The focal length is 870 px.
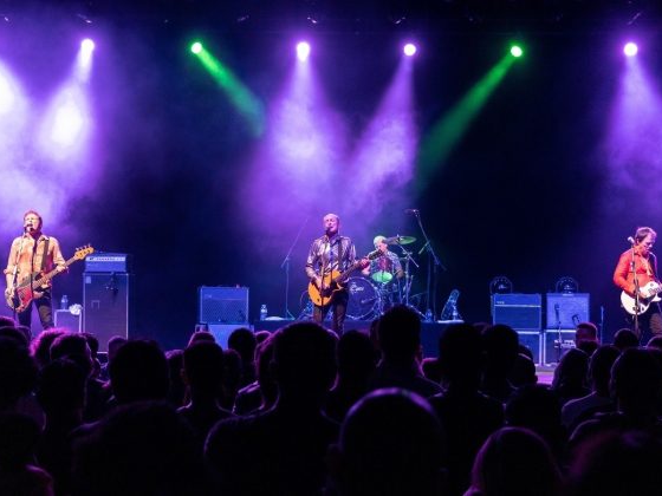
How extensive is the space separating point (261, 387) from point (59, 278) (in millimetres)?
12921

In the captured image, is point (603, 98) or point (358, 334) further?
point (603, 98)

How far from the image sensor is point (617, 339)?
21.5 feet

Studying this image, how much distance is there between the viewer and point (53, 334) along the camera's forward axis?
6.24m

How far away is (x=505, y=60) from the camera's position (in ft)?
51.4

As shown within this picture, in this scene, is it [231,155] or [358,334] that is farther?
[231,155]

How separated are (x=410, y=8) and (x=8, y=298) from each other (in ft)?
25.6

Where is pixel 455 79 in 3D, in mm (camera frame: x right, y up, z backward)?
(2287, 3089, -15870)

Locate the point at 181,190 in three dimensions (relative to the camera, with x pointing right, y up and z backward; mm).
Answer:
(-2794, 1072, -16384)

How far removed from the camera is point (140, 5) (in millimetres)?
14561

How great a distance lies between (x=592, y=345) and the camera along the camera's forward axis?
6.48 metres

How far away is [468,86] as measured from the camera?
15.8 meters

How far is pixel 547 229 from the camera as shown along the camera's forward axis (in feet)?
52.8

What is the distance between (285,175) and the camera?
54.0ft

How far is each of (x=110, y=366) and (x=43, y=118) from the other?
1311 cm

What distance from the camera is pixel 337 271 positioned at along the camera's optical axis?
12.9m

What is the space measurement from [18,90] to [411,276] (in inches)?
305

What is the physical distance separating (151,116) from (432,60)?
17.2 ft

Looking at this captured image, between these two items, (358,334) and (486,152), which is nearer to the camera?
(358,334)

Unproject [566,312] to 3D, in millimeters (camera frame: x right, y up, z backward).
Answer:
(3895, -1064, -14229)

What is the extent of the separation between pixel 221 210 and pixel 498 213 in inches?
205
